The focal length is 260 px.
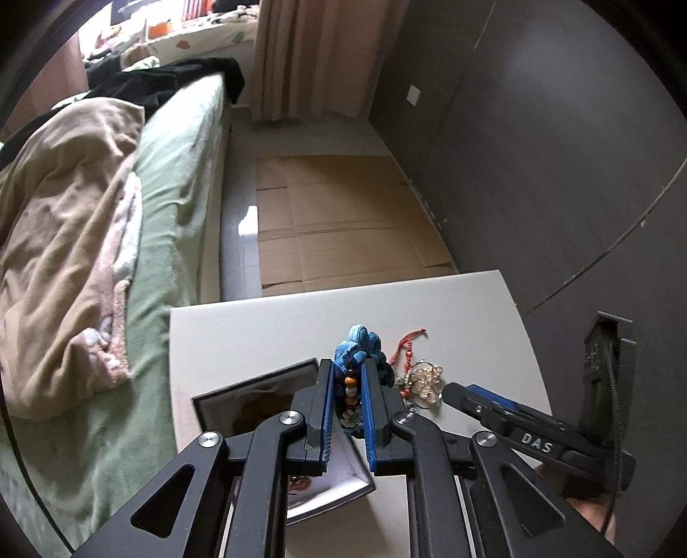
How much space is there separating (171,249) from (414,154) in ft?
3.57

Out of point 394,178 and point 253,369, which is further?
point 394,178

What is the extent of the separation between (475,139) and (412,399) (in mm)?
852

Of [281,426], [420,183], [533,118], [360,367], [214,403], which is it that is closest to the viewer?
[281,426]

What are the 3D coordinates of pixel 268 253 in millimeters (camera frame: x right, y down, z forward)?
(-250, -144, 827)

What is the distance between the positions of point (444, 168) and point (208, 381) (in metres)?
1.02

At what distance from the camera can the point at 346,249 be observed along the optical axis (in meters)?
0.88

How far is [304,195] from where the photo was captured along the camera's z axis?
0.98 m

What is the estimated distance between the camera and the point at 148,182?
332 mm

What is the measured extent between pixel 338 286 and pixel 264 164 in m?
0.69

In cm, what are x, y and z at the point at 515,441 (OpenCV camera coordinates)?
(10.3, 8.6, 11.8)

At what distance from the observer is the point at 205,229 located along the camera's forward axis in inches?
19.97

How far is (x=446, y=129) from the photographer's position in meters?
0.80

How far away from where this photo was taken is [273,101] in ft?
3.43

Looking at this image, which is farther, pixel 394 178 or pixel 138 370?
pixel 394 178

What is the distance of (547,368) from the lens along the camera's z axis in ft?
1.85

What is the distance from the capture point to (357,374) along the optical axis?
0.12 meters
